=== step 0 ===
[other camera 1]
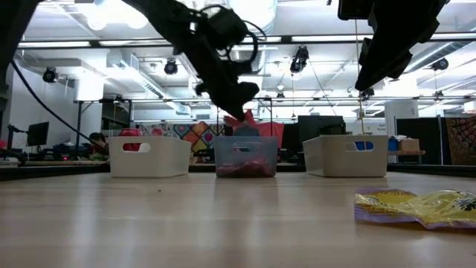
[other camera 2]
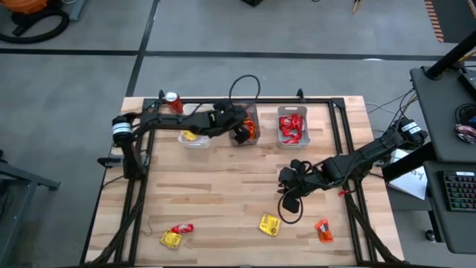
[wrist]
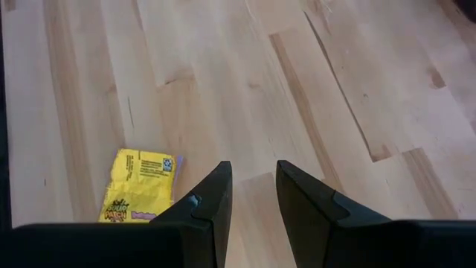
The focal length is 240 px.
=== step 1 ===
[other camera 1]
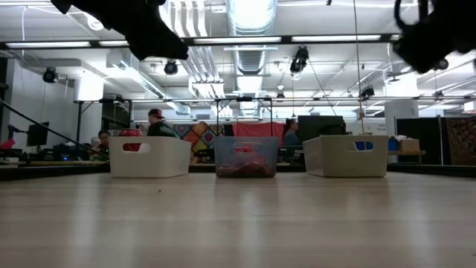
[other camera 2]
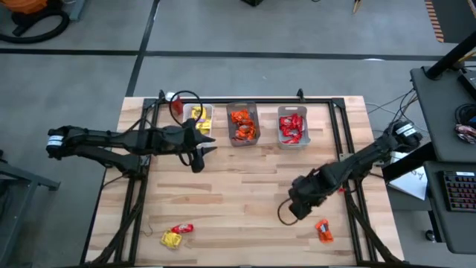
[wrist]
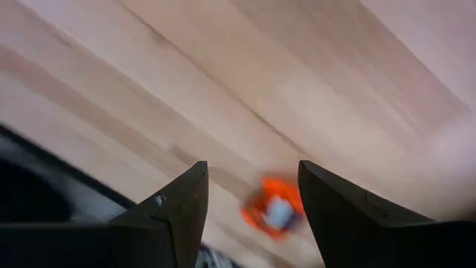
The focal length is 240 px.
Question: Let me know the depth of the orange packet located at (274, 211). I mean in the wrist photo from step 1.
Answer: The camera is 19.9 centimeters from the orange packet located at (274, 211).

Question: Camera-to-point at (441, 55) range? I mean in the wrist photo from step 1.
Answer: 13.4 centimeters or so.

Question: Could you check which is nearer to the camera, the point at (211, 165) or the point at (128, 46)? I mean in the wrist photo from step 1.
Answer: I'd say the point at (128, 46).

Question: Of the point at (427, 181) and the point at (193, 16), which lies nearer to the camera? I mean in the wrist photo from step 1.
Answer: It looks like the point at (193, 16) is nearer.

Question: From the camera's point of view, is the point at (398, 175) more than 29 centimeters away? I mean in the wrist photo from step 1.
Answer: No.

